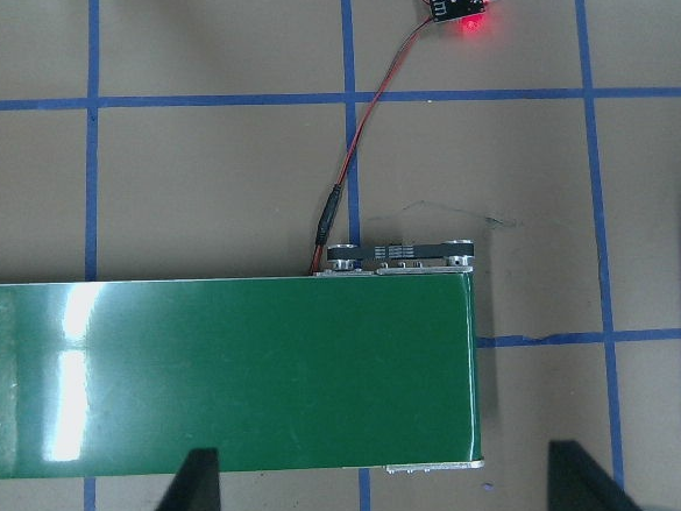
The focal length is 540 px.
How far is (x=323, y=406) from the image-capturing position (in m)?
0.425

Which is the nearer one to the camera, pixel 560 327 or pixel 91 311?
pixel 91 311

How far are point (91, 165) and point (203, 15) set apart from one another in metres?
0.177

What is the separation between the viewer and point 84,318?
1.385 ft

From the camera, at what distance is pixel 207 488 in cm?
13.4

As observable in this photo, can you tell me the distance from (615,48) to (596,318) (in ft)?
0.882

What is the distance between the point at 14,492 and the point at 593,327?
1.780 feet

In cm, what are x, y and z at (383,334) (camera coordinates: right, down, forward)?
(3.4, 6.3, 43.0)

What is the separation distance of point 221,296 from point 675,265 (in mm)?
429

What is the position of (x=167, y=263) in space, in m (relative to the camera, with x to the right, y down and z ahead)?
(-0.158, 0.007, 0.492)

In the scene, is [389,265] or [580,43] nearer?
[389,265]

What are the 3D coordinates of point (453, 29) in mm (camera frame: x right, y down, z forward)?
(110, -221, 526)

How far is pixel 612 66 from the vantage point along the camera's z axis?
0.532 m

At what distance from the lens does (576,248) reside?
515mm

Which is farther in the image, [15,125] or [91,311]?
[15,125]

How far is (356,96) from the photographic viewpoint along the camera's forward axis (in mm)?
515

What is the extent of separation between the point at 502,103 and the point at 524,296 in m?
0.188

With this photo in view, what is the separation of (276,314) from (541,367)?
25.7cm

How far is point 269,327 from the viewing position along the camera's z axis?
0.428 metres

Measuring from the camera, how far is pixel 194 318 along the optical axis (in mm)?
426

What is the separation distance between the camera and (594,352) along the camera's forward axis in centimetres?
50.8
